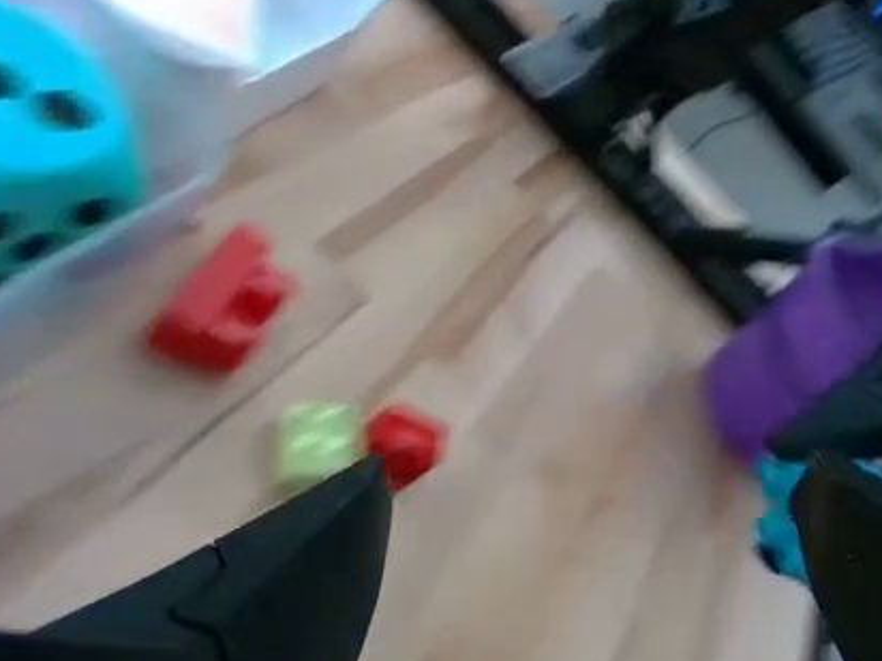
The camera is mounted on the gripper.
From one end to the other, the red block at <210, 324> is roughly 63 mm.
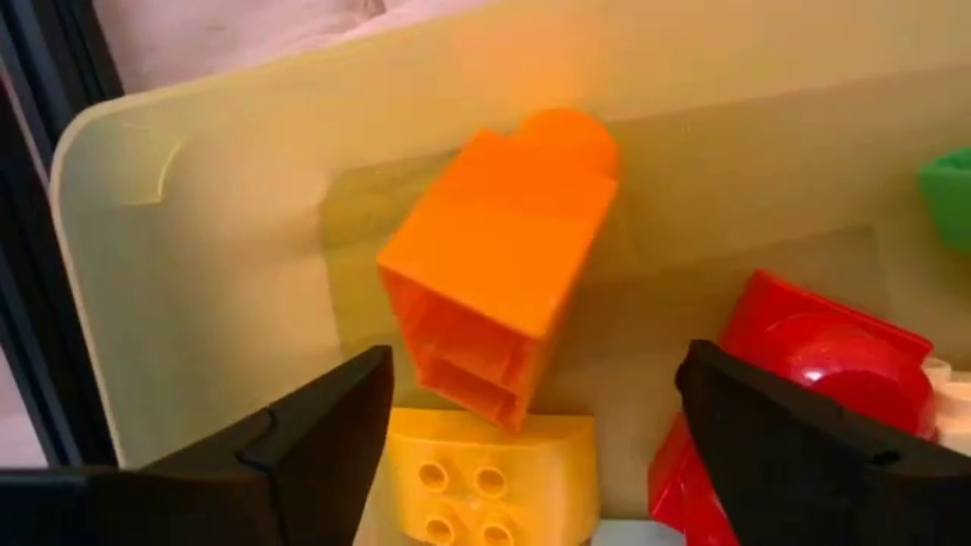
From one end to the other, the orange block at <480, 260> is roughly 69 mm.
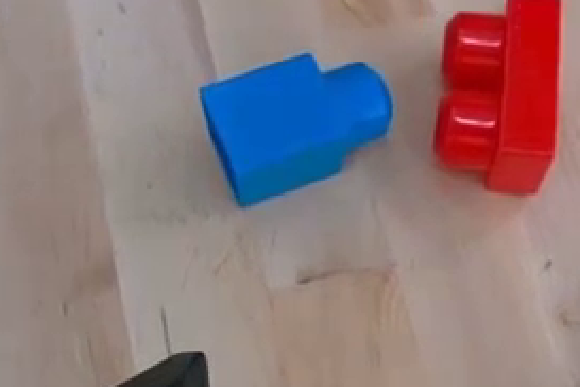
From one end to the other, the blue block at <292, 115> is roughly 58 mm.
